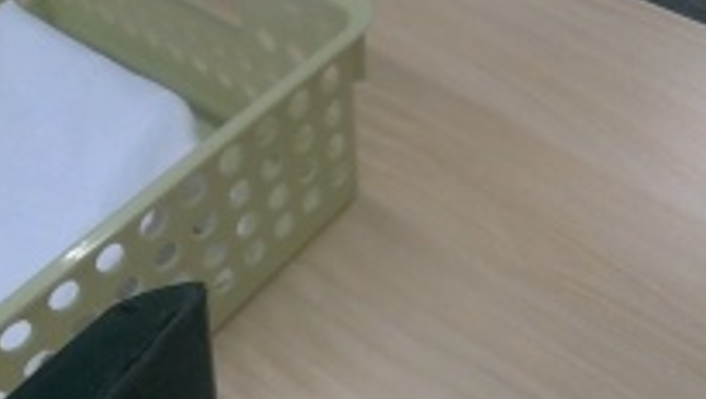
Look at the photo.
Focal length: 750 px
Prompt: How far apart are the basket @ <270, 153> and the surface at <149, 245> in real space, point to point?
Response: Around 4.9 cm, point to point.

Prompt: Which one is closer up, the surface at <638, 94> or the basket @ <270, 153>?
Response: The basket @ <270, 153> is nearer the lens.

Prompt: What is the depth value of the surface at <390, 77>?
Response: I'd estimate 35.5 cm.

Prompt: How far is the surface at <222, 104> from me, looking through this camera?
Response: It's about 33.9 cm away.

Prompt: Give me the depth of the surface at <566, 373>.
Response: 24.6 cm.

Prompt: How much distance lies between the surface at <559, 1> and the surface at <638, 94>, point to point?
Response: The distance is about 7.8 cm.

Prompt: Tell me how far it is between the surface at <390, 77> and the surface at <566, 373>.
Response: Looks like 16.8 cm.

